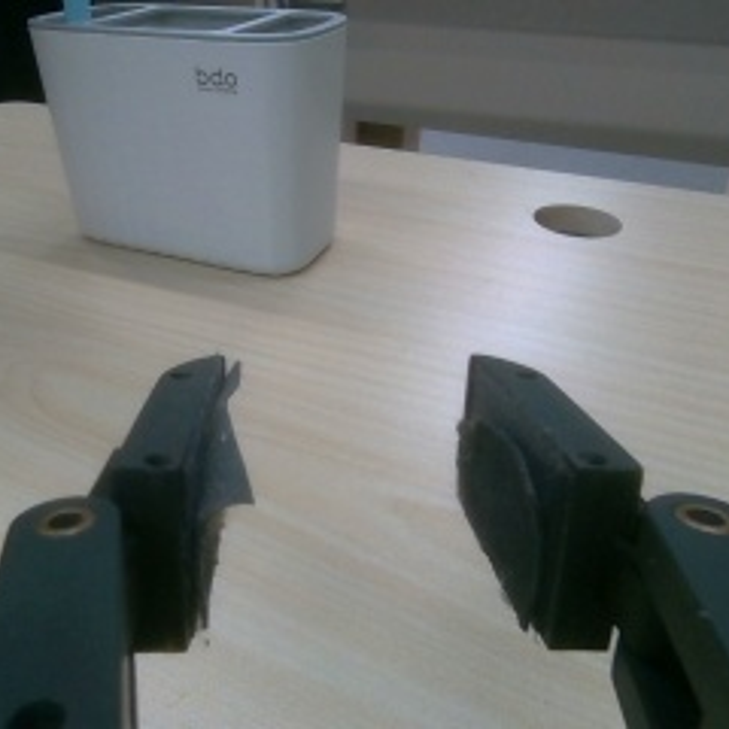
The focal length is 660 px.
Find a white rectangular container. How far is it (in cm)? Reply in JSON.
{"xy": [192, 89], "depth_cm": 28.8}
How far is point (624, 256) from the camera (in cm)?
34.8
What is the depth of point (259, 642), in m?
0.172
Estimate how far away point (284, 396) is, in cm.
25.5
